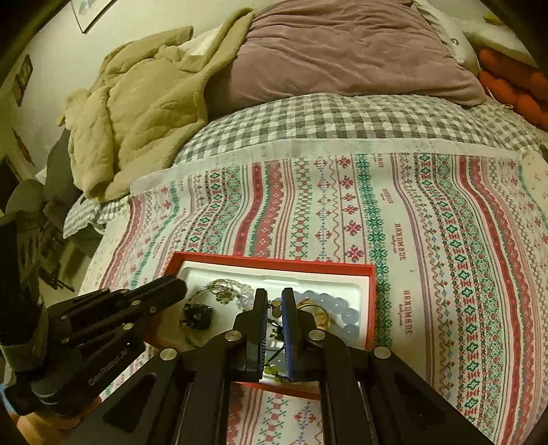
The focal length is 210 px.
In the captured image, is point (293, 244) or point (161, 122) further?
point (161, 122)

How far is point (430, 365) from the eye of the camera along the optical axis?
11.4 cm

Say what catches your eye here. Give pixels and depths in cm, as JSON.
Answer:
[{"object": "box", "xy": [274, 262], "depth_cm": 15.9}]

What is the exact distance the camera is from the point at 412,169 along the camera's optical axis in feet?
0.744

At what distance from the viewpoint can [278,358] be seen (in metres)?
0.124

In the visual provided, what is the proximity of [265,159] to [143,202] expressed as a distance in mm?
276

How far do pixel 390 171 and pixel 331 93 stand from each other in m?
0.278

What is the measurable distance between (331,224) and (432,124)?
0.270 m

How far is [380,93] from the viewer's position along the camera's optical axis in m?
0.362

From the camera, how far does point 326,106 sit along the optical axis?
0.317 m

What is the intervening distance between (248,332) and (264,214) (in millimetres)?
200

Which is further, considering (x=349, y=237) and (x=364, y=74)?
(x=364, y=74)

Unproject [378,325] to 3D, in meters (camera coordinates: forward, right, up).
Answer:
(0.155, 0.089, -0.072)

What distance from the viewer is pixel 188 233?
0.273 m

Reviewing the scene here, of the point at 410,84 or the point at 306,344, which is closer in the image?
the point at 306,344

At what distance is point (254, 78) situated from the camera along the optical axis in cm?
40.8

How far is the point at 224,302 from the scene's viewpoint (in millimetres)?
168

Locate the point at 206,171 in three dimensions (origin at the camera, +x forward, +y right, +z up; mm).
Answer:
(313, -109, 111)
